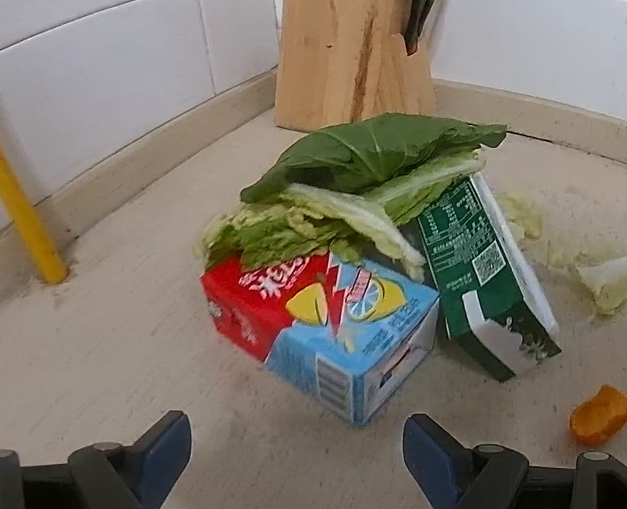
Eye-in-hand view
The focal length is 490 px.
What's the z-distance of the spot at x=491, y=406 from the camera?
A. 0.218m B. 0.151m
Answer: A
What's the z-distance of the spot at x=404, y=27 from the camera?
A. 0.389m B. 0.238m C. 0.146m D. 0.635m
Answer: A
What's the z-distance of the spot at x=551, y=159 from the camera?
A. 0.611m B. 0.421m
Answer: B
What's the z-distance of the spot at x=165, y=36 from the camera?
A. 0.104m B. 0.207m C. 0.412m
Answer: C
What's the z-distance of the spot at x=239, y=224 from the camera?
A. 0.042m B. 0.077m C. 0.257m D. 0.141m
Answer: C
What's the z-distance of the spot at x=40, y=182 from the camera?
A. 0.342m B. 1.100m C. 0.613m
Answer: A
